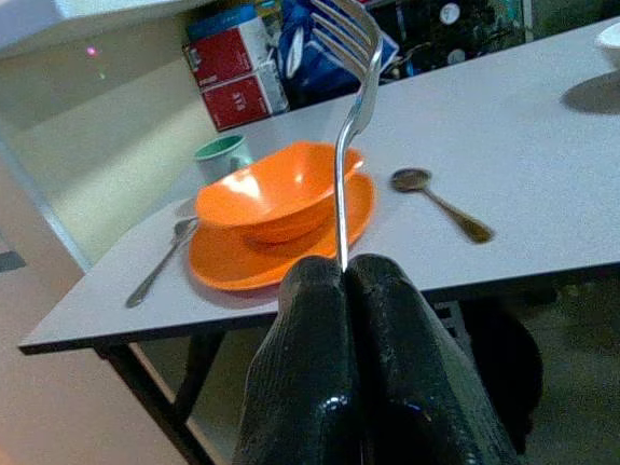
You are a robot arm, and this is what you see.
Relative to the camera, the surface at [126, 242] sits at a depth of 23.9 in.
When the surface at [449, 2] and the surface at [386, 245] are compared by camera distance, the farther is the surface at [449, 2].
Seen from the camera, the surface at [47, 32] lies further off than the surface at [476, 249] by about 5.2 in.
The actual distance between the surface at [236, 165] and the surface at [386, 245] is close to 10.0 in.
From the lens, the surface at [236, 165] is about 22.3 in away.
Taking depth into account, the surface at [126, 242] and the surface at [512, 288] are 19.5 in apart.
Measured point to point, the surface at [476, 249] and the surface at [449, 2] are 36.6 in apart.
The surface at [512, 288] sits 12.8 in from the camera.
